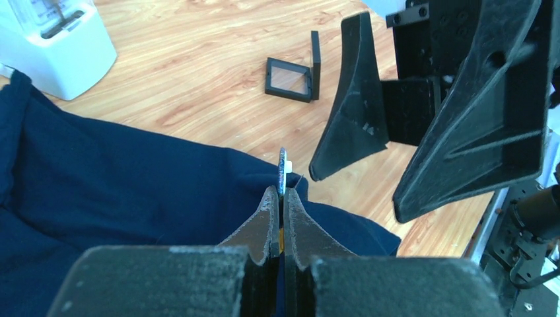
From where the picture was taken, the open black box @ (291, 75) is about 442 mm away.
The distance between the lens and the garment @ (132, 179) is 280 mm.
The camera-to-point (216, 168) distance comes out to 308 mm.
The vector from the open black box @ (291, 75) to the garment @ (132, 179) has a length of 273 mm.
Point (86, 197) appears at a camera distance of 254 mm.
